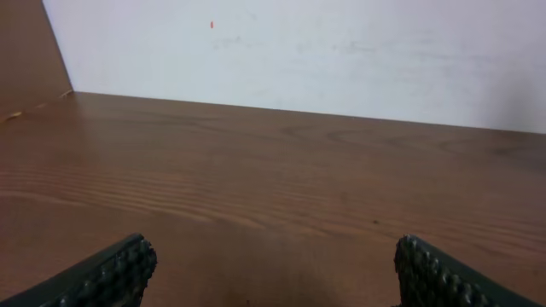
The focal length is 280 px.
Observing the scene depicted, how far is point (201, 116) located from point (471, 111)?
1.844 feet

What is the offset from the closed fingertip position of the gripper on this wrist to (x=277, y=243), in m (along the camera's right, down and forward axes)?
(0.004, 0.063, 0.203)

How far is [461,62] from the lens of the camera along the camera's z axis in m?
0.53

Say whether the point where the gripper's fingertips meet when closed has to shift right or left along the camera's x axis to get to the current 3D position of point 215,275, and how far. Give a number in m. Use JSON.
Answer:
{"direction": "left", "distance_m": 0.056}

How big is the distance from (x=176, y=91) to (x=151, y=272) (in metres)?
0.57

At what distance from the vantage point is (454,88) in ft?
1.83

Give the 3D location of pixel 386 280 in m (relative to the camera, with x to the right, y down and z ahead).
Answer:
(0.108, 0.123, 0.265)

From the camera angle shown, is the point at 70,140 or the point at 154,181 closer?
the point at 154,181

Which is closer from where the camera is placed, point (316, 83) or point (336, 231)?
point (336, 231)

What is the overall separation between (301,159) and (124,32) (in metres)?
0.45

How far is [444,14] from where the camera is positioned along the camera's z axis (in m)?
0.49

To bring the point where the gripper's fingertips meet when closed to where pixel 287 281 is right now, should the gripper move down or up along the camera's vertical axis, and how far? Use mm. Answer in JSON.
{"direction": "down", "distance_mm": 87}

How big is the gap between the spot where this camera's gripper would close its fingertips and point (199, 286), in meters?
0.19

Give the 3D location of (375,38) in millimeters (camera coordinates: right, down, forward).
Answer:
(191, -218, 523)

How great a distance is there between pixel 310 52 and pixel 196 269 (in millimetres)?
445

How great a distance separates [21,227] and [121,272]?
0.32 meters

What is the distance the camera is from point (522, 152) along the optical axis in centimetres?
49.1

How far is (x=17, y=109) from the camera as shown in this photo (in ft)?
1.71

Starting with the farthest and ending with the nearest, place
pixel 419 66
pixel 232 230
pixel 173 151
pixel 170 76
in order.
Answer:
pixel 170 76, pixel 419 66, pixel 173 151, pixel 232 230

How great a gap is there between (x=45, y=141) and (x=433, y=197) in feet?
1.99

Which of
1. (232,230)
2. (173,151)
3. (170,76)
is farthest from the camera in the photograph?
(170,76)

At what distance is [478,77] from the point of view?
541mm

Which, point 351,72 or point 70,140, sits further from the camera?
point 351,72

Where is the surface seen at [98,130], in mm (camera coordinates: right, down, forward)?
(-319, -43, 497)

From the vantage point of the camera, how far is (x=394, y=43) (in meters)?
0.53

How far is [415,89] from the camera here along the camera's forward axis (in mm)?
565

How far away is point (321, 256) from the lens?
0.29 metres
